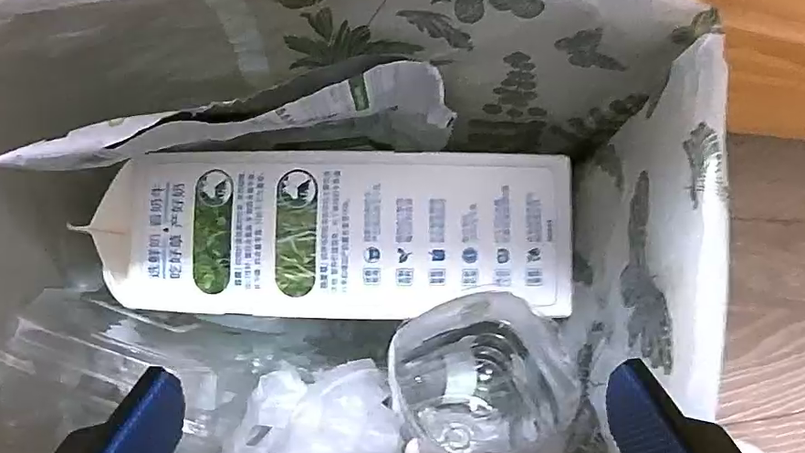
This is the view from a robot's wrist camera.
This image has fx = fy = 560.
[request] Does the white carton at (321, 235) surpass 30 mm in width? (Y/N)
[reply] Y
[request] Which of the leaf-print plastic bag and the white carton at (321, 235) is the camera farther from?
[reply] the white carton
